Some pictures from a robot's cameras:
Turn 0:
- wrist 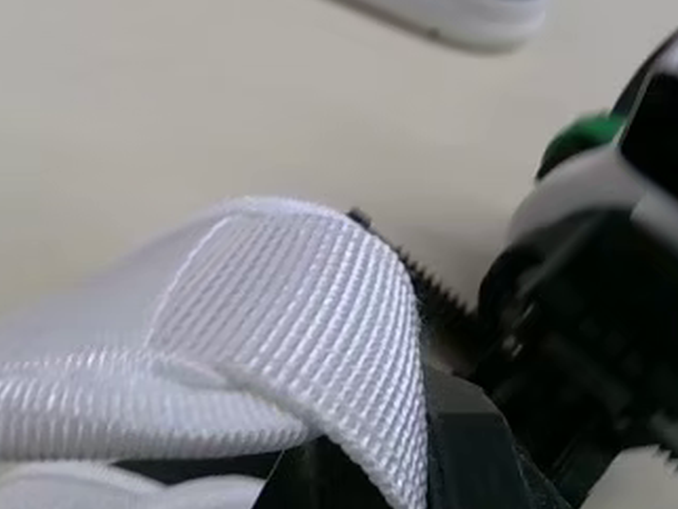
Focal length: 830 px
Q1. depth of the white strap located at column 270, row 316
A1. About 7.0cm

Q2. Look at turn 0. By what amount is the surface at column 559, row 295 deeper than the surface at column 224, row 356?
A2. About 8.7cm

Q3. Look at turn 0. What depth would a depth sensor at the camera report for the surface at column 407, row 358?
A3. About 7.6cm

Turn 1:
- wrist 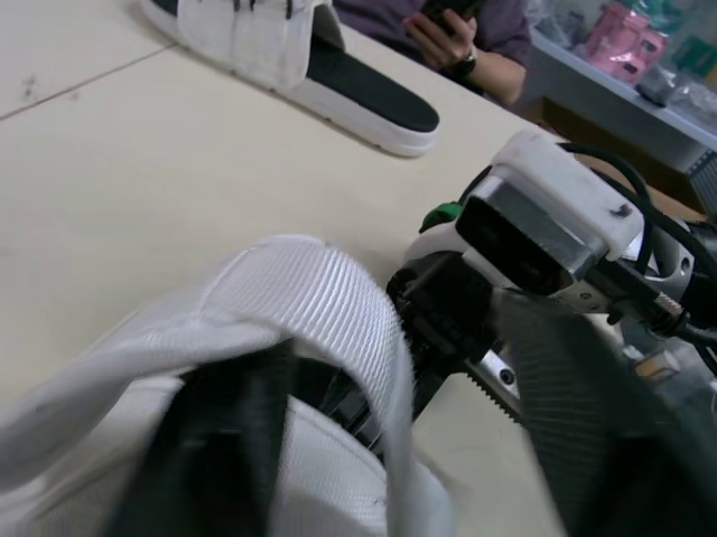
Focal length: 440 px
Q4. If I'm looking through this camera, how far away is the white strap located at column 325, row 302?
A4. About 7.3cm

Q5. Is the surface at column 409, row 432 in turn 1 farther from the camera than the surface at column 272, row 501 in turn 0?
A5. Yes

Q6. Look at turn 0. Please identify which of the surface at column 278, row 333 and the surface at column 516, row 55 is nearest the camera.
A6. The surface at column 278, row 333

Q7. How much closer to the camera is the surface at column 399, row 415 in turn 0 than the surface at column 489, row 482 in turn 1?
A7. 13.2cm

